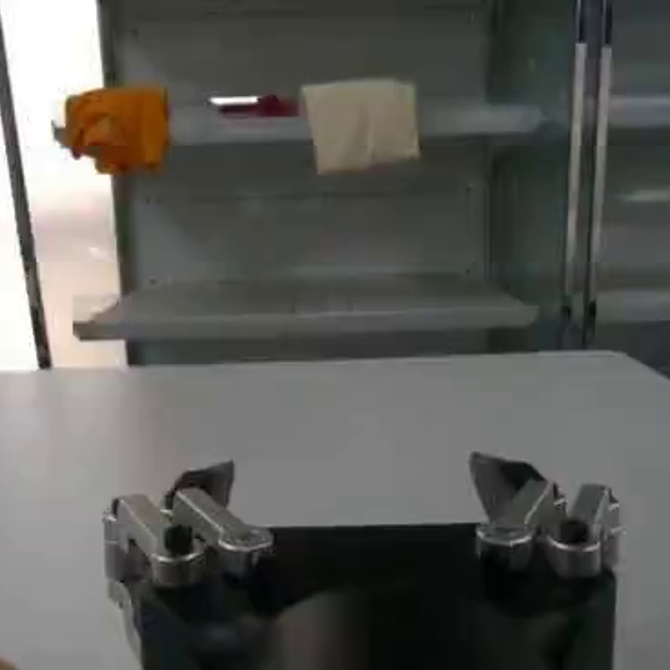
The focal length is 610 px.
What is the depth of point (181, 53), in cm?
142.5
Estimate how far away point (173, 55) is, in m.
1.426
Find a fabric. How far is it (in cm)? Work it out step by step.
Pixel: (361, 111)
Edges: (312, 130), (415, 118)
Span in pixels = √((415 − 312)² + (130 − 118)²) = 104 px
Physical span ≈ 18.6 cm
Distance = focal length × physical span / span in pixels = 610 × 18.6 / 104 = 109.1 cm
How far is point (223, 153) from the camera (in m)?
1.442
